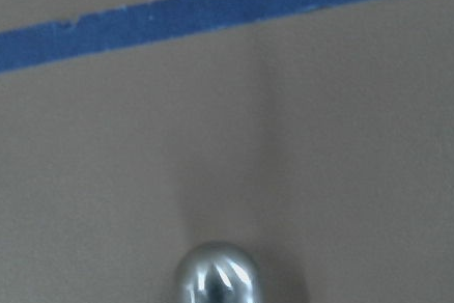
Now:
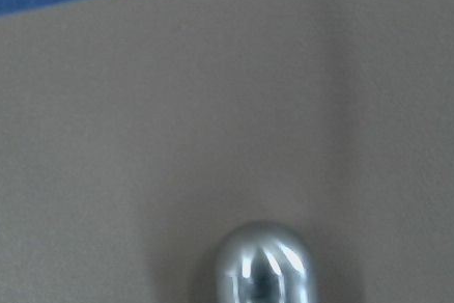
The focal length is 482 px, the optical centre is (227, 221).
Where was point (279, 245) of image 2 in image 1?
[228, 261]
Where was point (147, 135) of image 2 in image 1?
[117, 170]
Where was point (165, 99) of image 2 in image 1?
[131, 140]
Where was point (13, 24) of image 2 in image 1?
[2, 81]
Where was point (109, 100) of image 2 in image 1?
[84, 142]
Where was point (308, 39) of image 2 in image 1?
[249, 90]
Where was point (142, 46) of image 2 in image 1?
[111, 97]
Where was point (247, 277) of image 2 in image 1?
[201, 290]
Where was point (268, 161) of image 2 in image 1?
[221, 190]
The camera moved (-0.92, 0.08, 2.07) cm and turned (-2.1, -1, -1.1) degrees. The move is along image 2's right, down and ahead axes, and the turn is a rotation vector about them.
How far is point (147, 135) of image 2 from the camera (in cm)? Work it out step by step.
Same point in image 1: (117, 170)
Lens distortion: small
Without the rotation = (117, 170) rotated by (2.1, 1, 1.1) degrees = (126, 150)
Shift in x = 126 − 147 = -21 px
Pixels from centre = 126 − 227 = -101 px
Depth = (focal length × move right − pixels from centre × move ahead) ÷ shift = (482 × (-0.92) − (-101) × 2.07) ÷ (-21) = (-443.44 − (-209.07)) ÷ (-21) = -234.37 ÷ (-21) = 11.2 cm
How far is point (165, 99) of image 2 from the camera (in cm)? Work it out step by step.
Same point in image 1: (131, 140)
Lens distortion: small
Without the rotation = (131, 140) rotated by (2.1, 1, 1.1) degrees = (141, 120)
Shift in x = 141 − 165 = -24 px
Pixels from centre = 141 − 227 = -86 px
Depth = (focal length × move right − pixels from centre × move ahead) ÷ shift = (482 × (-0.92) − (-86) × 2.07) ÷ (-24) = (-443.44 − (-178.02)) ÷ (-24) = -265.42 ÷ (-24) = 11.1 cm
